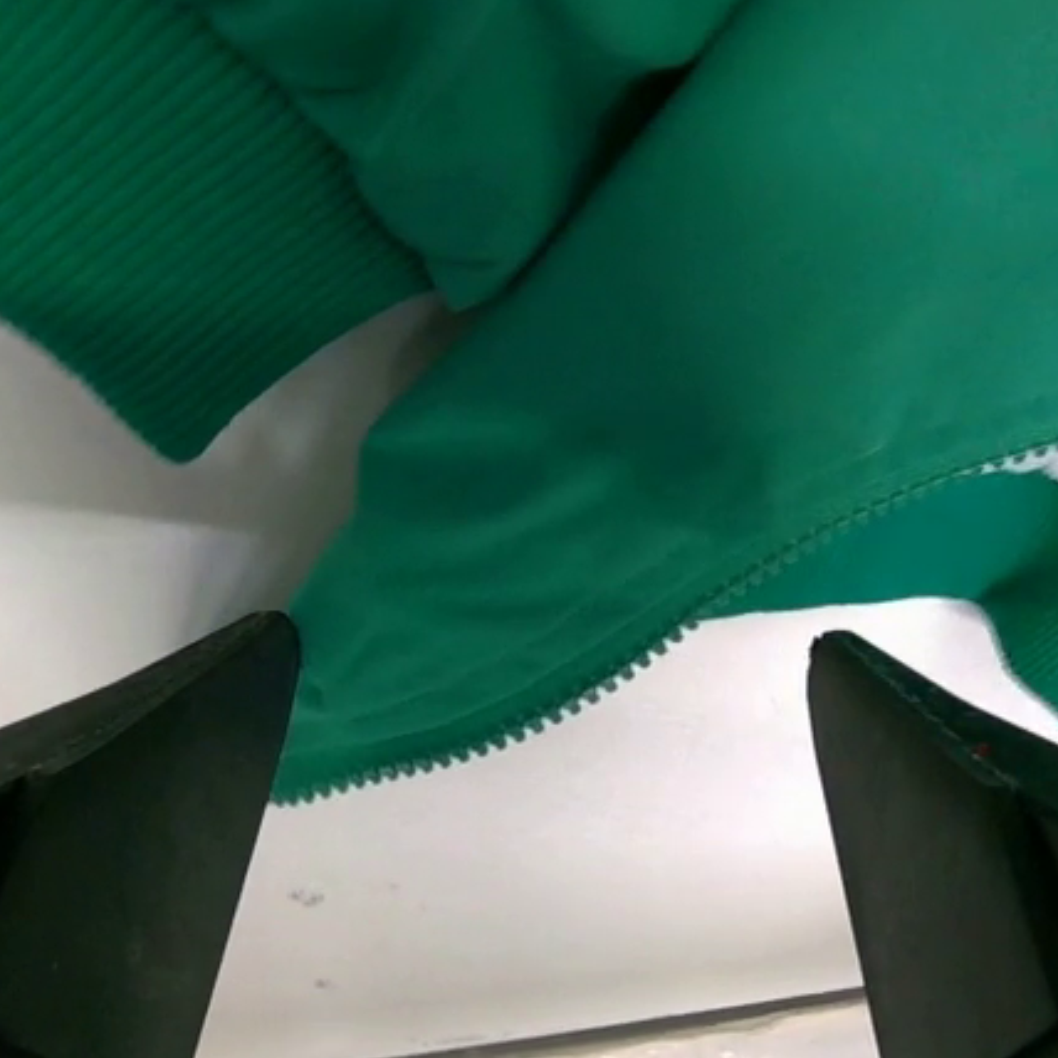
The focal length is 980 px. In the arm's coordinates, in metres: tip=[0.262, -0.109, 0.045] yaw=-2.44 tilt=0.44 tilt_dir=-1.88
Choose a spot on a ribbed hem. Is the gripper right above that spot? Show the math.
Ribbed hem: pixel (23, 105)
Spot straight below the gripper: (533, 615)
Gap right in the image ~ -0.052 m
Gap up in the image ~ 0.075 m
Image right, in the arm's axes = (cos(yaw), sin(yaw)) = (cos(-2.44), sin(-2.44)) = (-0.764, -0.645)
Image up, in the arm's axes = (-sin(yaw), cos(yaw)) = (0.645, -0.764)
Move = gap right * image right + gap up * image up = -0.052 * (-0.764, -0.645) + 0.075 * (0.645, -0.764) = (0.088, -0.024) m
Goal = tip + move = (0.262, -0.109) + (0.088, -0.024) = (0.350, -0.133) m
Distance to move = sqrt(0.088**2 + (-0.024)**2) = 0.091 m
Lined up (within 0.02 m)? 0.091 >= 0.02, so no
